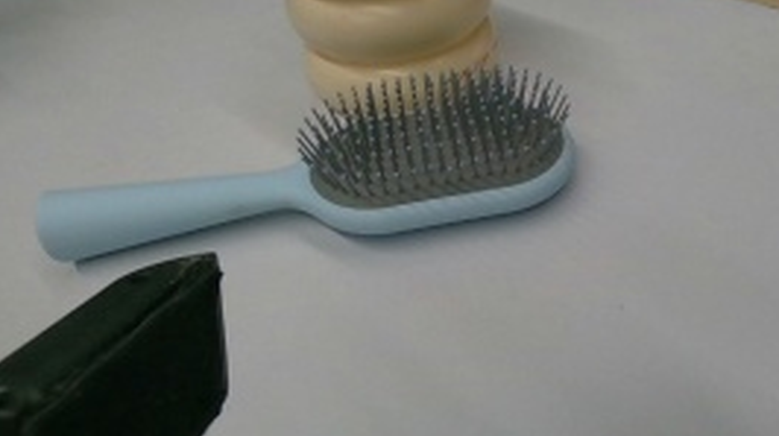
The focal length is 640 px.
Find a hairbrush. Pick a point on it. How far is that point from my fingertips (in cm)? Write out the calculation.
Where the fingertips would meet: pixel (521, 262), depth: about 11.2 cm
Hairbrush: pixel (437, 147), depth: about 26.2 cm
Forward = object depth - fingertip depth = 26.2 - 11.2 = 15.0 cm
Right of the fingertips: about -2.2 cm
Down from the fingertips: about -3.8 cm
Total distance = sqrt(forward^2 + right^2 + down^2) = sqrt(15.0^2 + (-2.2)^2 + (-3.8)^2) = 15.6 cm
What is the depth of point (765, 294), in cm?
22.4
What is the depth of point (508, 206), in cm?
25.5
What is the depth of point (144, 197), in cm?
26.4
